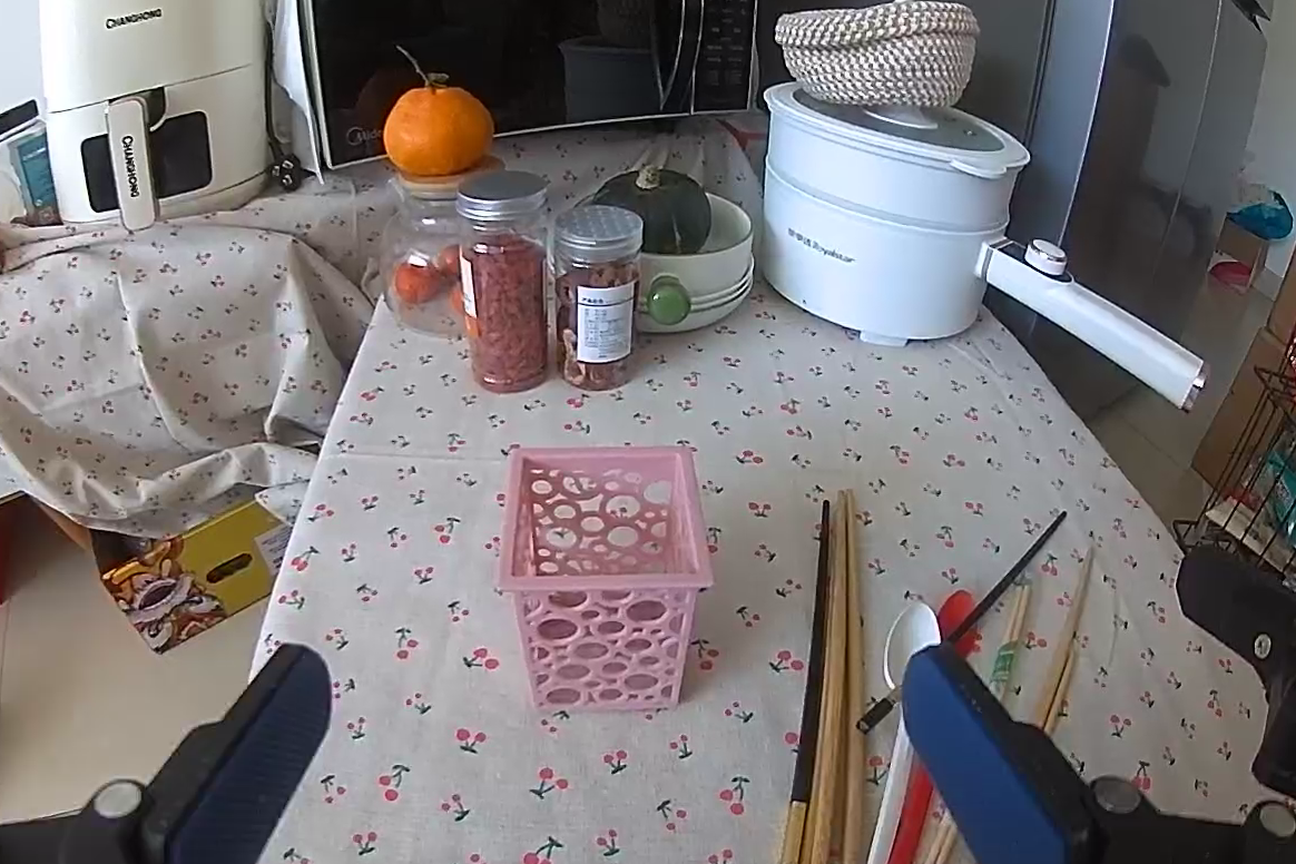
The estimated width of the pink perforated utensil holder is 7.7 centimetres.
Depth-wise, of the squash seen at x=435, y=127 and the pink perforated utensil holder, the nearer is the pink perforated utensil holder.
